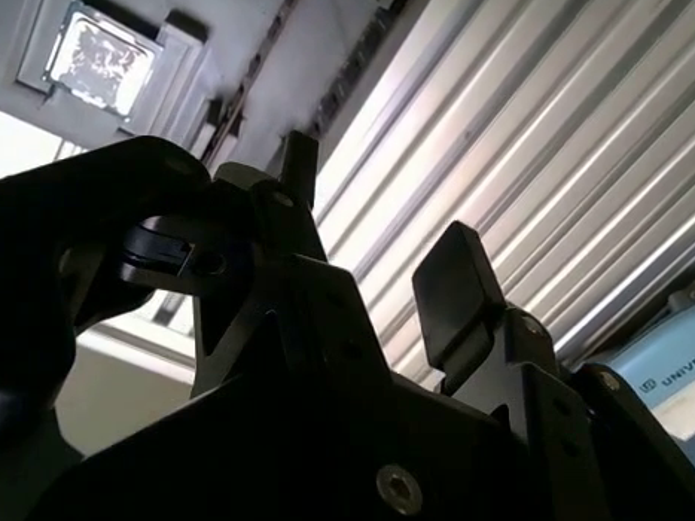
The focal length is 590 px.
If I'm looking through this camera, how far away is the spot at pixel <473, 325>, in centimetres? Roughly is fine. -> 13 cm
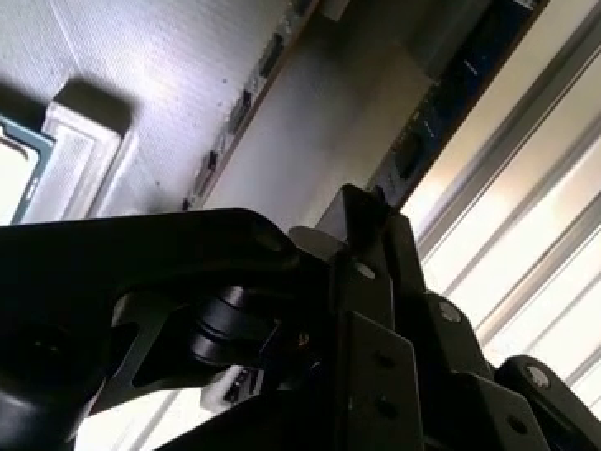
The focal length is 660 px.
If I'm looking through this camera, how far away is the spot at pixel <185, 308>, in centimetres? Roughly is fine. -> 10 cm
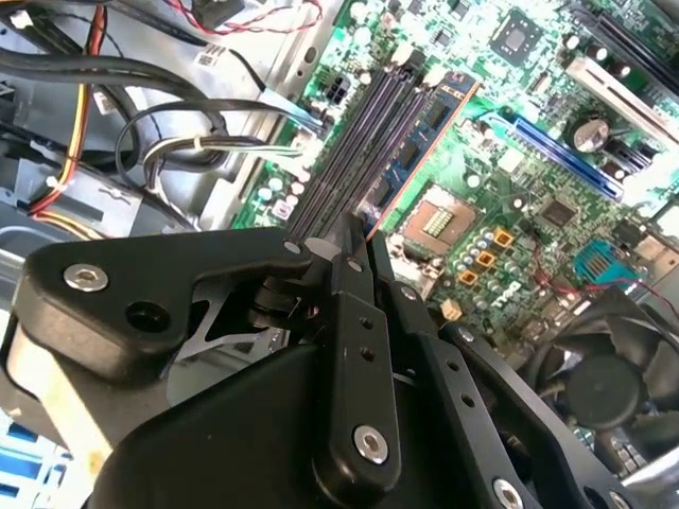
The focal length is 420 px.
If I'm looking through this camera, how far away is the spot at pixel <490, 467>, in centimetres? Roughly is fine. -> 7 cm
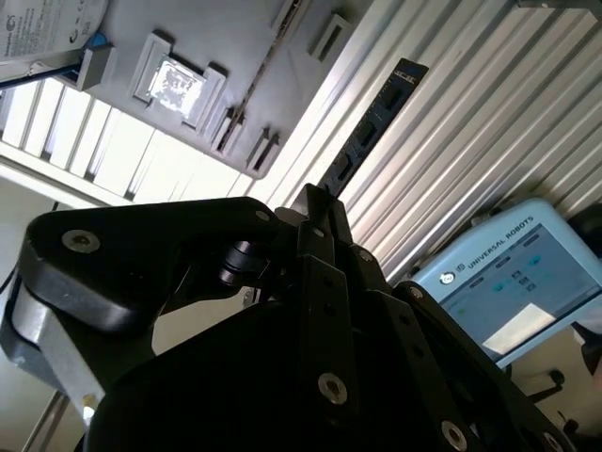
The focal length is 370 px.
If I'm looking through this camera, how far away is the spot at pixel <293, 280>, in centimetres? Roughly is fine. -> 10 cm
